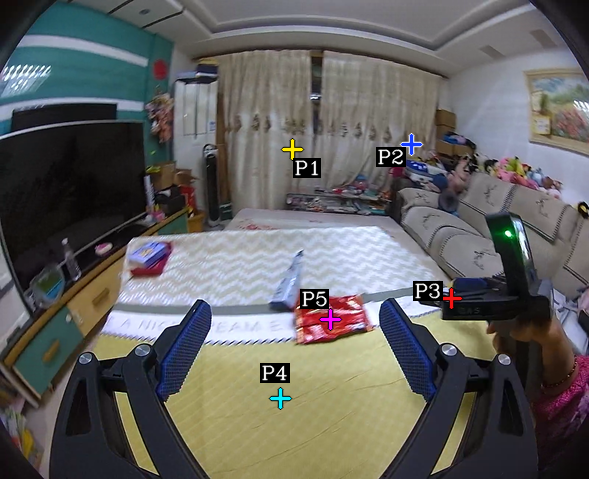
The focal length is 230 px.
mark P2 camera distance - 8.2 ft
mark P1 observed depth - 9.0 ft
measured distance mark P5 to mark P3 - 0.5 ft
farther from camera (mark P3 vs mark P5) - mark P5
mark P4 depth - 0.6 ft
